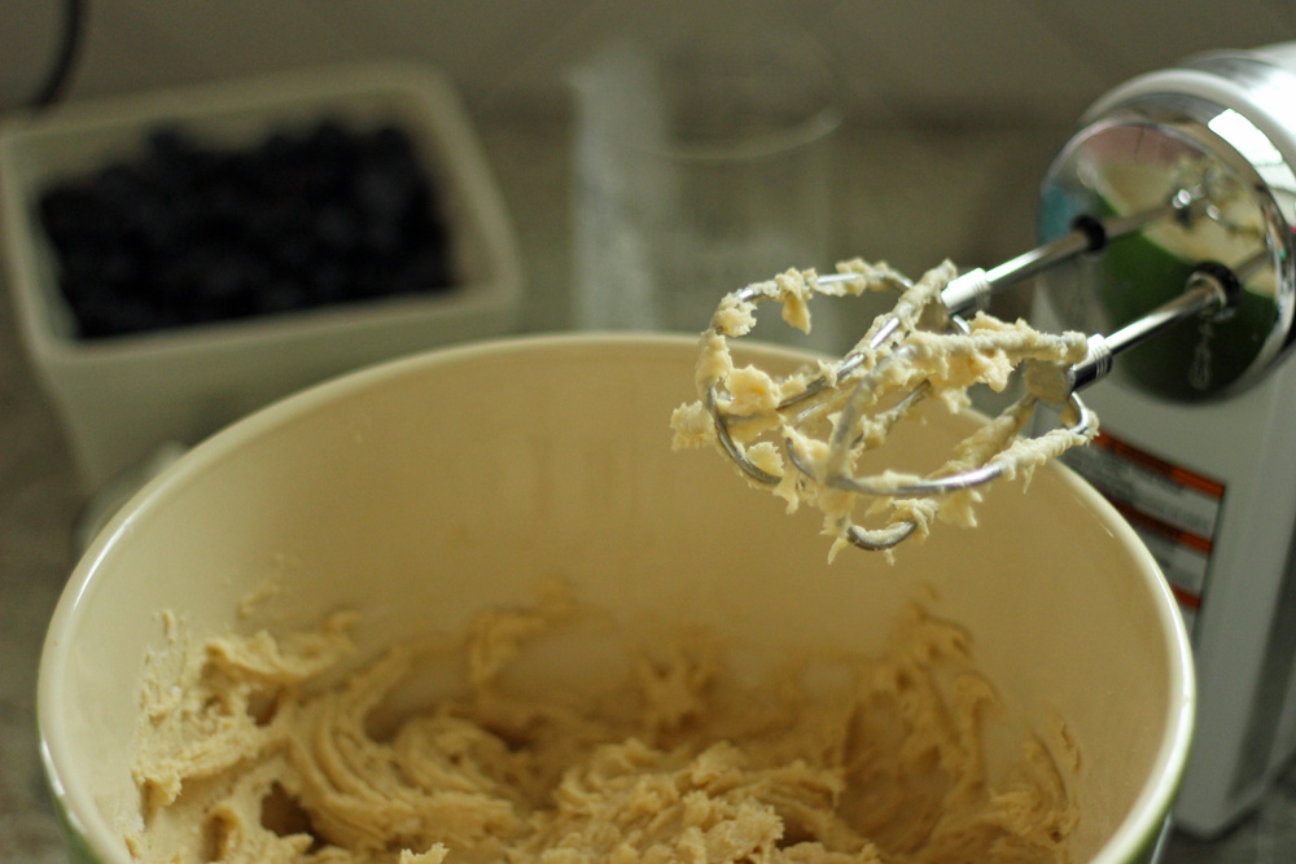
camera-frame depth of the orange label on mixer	18.3 inches
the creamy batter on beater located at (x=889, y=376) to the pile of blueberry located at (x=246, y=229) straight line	13.7 inches
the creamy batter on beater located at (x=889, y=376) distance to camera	14.5 inches
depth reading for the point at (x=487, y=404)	18.0 inches
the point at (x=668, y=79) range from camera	27.3 inches
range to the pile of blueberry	26.0 inches
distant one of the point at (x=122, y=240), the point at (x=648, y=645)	the point at (x=122, y=240)
